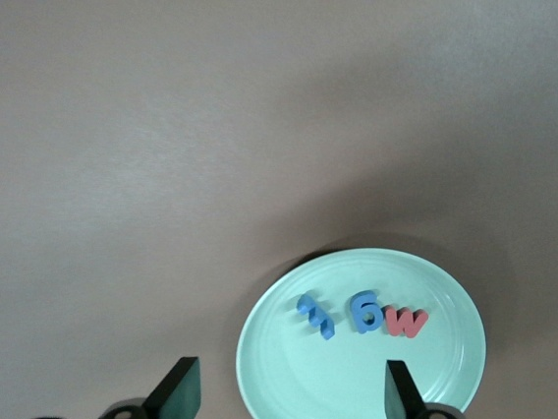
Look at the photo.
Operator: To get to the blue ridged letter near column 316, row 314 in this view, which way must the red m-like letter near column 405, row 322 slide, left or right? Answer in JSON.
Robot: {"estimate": "left"}
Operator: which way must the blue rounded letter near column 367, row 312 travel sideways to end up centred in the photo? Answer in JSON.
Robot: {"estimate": "left"}
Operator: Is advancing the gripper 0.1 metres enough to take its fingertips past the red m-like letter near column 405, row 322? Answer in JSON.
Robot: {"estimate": false}
